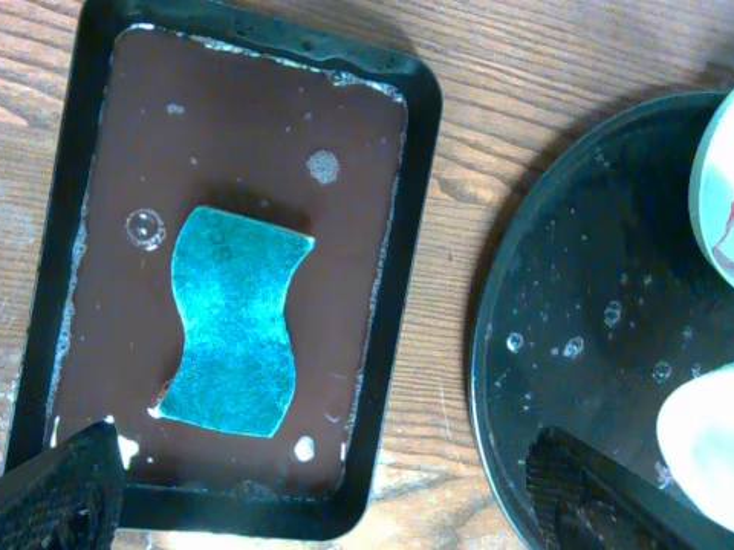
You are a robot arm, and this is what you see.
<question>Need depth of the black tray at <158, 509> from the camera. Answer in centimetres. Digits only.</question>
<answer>28.1</answer>
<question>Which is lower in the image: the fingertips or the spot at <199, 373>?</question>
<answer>the fingertips</answer>
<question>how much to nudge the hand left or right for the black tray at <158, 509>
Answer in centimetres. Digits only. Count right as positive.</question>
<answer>-9.5</answer>
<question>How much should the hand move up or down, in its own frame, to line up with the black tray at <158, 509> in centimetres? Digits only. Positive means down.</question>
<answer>17.1</answer>
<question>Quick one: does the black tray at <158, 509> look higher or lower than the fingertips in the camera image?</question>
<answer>lower</answer>
